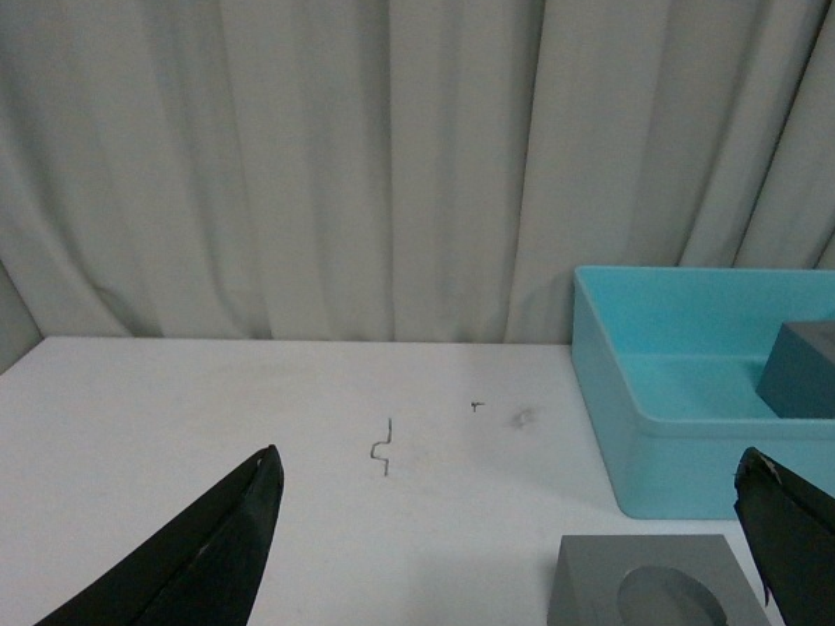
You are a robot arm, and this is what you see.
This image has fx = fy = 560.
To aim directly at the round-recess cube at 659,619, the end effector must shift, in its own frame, down.
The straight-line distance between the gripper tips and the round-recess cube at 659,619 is 9.1 in.
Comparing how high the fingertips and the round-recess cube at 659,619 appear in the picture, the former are higher.
